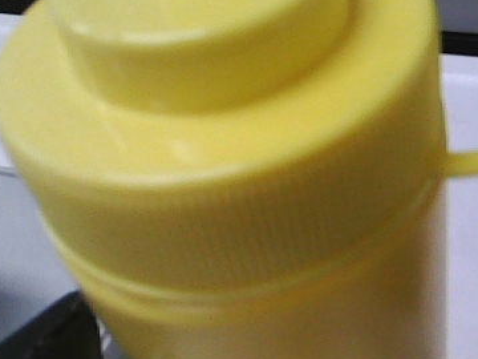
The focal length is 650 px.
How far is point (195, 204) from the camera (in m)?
0.070
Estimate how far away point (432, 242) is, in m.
0.103
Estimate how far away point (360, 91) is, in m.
0.074
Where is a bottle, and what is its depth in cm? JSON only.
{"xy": [218, 111], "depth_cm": 7.4}
